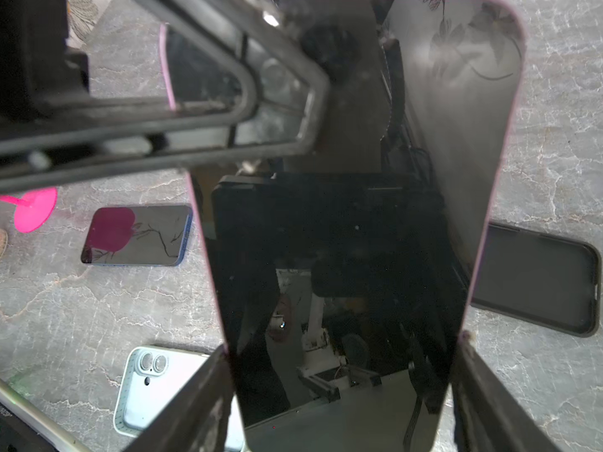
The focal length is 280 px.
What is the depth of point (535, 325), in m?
0.240
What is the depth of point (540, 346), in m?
0.235
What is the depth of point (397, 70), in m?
0.062
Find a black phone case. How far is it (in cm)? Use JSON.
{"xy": [539, 273], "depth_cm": 25.1}
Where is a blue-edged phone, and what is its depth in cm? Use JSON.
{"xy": [135, 234], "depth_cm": 35.8}
